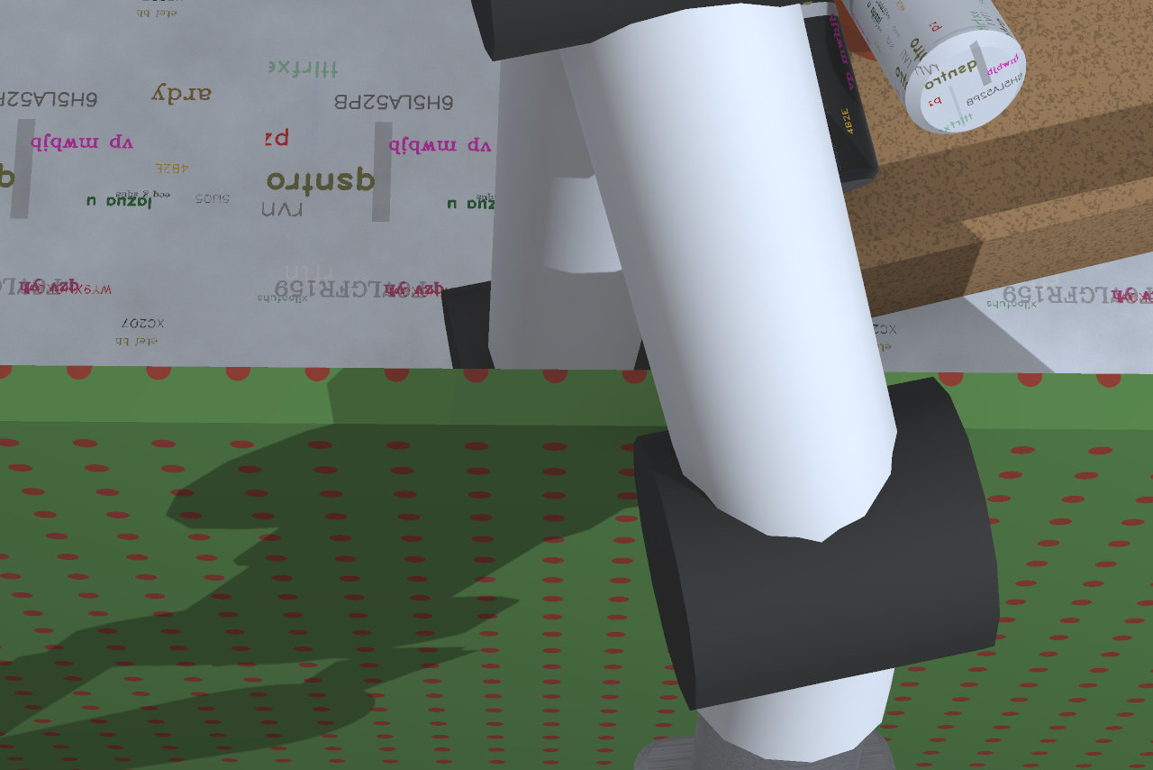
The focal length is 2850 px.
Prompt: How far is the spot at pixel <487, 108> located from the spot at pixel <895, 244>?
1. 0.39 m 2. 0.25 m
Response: 2

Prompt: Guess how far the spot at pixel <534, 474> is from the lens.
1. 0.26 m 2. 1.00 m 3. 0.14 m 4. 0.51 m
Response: 2

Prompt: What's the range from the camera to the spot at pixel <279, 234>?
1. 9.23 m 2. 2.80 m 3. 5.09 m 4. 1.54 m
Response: 4

